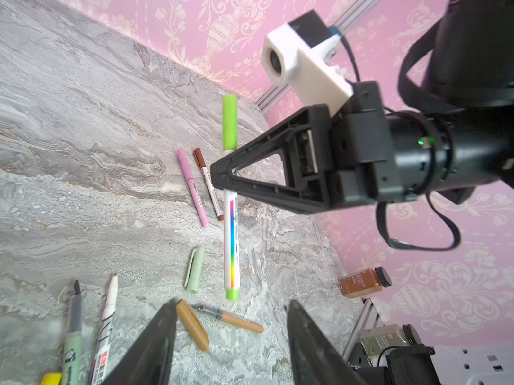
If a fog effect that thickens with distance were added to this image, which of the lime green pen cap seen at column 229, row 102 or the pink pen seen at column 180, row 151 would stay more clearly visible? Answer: the lime green pen cap
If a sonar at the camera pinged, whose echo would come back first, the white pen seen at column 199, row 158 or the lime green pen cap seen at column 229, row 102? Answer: the lime green pen cap
